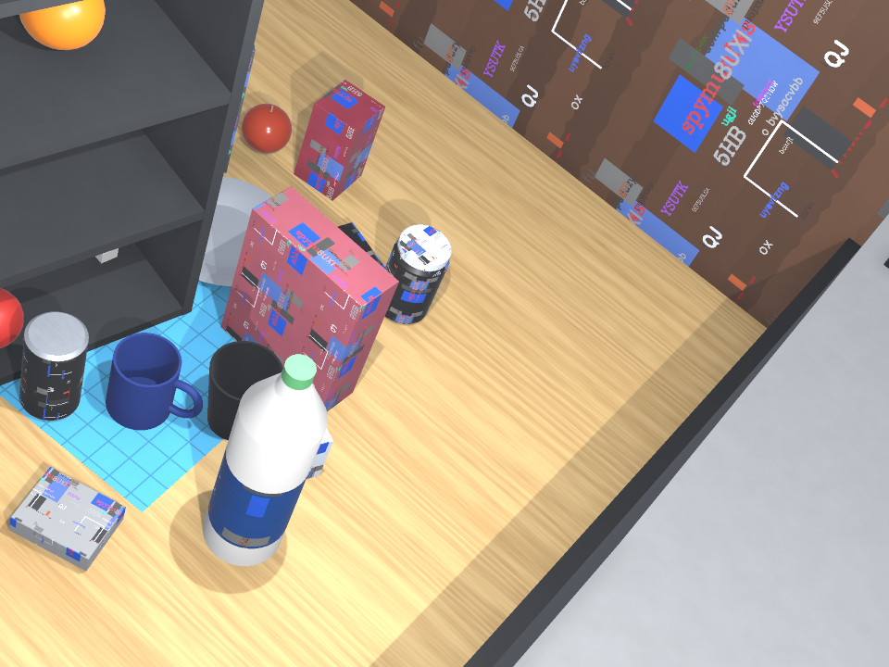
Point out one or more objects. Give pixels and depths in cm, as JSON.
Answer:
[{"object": "cup", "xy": [235, 379], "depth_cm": 149.7}, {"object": "jar", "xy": [417, 271], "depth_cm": 159.4}]

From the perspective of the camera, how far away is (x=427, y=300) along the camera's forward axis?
5.394ft

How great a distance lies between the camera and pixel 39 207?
53.92 inches

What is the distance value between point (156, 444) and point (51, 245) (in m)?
0.26

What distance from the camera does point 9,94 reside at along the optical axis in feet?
3.98

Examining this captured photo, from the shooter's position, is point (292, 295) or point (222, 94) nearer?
point (222, 94)

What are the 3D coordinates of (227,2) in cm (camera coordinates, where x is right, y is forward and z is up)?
(-21.2, 125.0, 32.3)

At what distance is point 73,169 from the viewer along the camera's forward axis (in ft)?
4.65

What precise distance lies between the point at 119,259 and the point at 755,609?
1379 mm

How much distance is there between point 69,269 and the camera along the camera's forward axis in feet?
5.10

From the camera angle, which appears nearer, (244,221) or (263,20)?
(244,221)

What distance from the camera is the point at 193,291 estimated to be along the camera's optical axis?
155.2 cm

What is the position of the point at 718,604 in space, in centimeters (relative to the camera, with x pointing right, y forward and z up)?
(50.0, 233.9, -49.5)

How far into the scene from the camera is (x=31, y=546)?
133.9 centimetres

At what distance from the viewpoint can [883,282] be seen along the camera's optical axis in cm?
305.5

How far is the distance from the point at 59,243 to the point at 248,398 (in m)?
0.29

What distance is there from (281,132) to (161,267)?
0.29 meters

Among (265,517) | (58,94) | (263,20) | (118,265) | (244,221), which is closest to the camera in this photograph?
(58,94)
